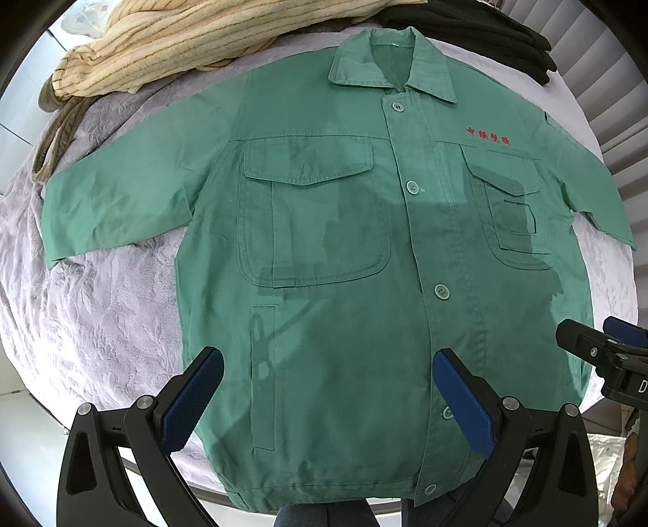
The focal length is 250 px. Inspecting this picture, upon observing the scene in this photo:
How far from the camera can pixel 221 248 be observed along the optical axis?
0.22 metres

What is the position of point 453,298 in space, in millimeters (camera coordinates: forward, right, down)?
(207, 119, 22)

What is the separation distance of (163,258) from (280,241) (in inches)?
5.28

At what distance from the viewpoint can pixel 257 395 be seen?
0.20m

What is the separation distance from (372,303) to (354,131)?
0.18 meters

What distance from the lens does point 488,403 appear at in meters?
0.06

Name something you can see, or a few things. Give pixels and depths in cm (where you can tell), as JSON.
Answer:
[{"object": "pale lilac textured cover", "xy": [101, 316]}, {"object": "collar", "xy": [430, 71]}, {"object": "green work jacket", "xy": [344, 251], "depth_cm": 21.8}, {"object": "cream striped fleece garment", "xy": [161, 41]}, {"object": "dark garment", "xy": [478, 28]}, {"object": "vertical slit pocket", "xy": [263, 377], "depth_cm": 20.6}]

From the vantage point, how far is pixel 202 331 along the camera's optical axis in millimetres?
211

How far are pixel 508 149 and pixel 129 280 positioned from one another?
50.9 centimetres

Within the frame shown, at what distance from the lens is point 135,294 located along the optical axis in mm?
220

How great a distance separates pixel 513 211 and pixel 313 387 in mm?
291

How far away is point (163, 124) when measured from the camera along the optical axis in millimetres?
250

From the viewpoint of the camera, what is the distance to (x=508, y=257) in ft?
0.71

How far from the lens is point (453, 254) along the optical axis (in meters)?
0.22

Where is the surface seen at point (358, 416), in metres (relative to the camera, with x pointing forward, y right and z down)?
(0.194, 0.030, 0.125)
